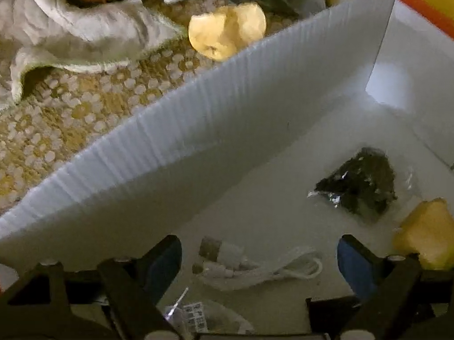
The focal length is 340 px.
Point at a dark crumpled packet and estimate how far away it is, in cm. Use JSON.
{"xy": [361, 184], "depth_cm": 20.2}
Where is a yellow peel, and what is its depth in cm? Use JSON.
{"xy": [226, 30], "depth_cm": 25.8}
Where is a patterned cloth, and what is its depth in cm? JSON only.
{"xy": [41, 141], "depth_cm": 25.0}
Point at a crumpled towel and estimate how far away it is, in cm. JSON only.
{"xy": [54, 30], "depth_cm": 27.6}
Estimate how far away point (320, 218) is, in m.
0.219
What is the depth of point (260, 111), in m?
0.181
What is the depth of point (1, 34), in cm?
28.0
